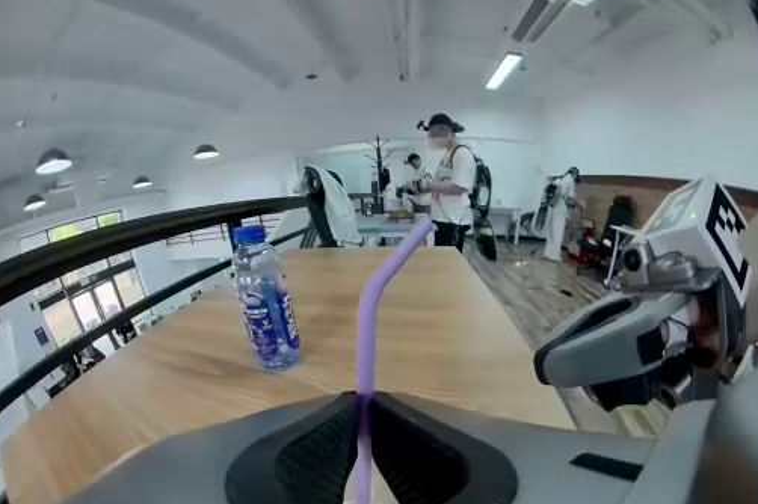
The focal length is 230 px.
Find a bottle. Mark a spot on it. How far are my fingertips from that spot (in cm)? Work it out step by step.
Where the fingertips would meet: at (376, 390), depth: about 11.0 cm
Bottle: at (260, 279), depth: about 27.9 cm
Ahead = object depth - fingertip depth = 27.9 - 11.0 = 16.9 cm
Right of the fingertips: about -13.6 cm
Down from the fingertips: about -6.0 cm
Straight-line distance = sqrt(ahead^2 + right^2 + down^2) = sqrt(16.9^2 + (-13.6)^2 + (-6.0)^2) = 22.5 cm
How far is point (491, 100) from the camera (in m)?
3.63
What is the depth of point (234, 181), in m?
5.20
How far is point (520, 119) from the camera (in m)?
3.66
